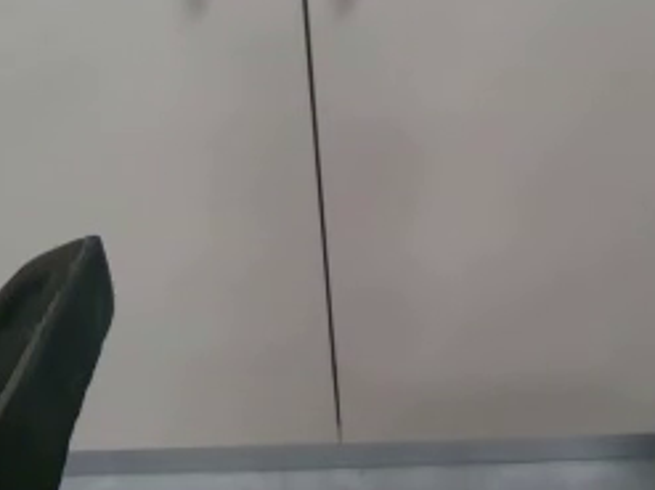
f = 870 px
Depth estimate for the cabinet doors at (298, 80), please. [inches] about 20.8 in
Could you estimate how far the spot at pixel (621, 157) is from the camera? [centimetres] about 56.8 cm
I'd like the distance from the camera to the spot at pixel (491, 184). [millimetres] about 581 mm
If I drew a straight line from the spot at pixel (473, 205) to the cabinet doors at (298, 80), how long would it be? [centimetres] about 15.1 cm
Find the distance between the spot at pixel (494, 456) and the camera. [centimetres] about 87.2 cm
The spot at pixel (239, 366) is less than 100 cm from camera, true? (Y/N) Y
